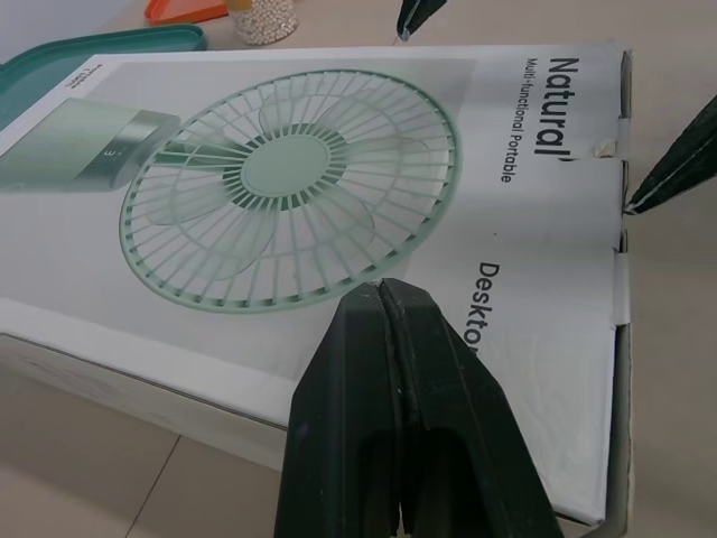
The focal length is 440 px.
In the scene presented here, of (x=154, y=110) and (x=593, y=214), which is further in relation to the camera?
(x=154, y=110)

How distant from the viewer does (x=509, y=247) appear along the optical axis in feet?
0.38

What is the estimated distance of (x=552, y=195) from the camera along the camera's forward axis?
12.3cm

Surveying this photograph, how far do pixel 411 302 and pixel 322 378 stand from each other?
1.10 inches

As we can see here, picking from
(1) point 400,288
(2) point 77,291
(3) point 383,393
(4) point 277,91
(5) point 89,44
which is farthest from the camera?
(5) point 89,44

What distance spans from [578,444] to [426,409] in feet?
0.14

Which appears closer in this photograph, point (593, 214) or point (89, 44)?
point (593, 214)

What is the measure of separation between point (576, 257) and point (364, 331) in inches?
2.54

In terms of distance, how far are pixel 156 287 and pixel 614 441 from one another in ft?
0.40

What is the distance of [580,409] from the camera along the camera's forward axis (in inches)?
3.49

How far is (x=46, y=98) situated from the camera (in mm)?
224

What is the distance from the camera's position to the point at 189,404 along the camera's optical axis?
114mm

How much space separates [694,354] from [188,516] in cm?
20.5

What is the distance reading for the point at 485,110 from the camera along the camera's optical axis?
0.496 ft

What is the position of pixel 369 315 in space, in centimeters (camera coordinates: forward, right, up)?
(8.3, 0.1, -0.9)

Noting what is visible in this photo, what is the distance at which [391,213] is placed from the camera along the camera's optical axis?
131 millimetres

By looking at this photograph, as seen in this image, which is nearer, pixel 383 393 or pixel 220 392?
pixel 383 393

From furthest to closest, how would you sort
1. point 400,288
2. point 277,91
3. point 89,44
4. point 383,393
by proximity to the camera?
point 89,44 > point 277,91 > point 400,288 > point 383,393

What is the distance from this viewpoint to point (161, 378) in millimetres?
111

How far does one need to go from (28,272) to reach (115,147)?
0.210ft

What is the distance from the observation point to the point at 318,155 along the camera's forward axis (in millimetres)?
153

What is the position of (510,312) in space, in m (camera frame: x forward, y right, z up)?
(0.104, 0.035, -0.011)

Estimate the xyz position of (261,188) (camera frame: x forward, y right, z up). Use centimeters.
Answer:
(14.8, -3.3, 2.5)
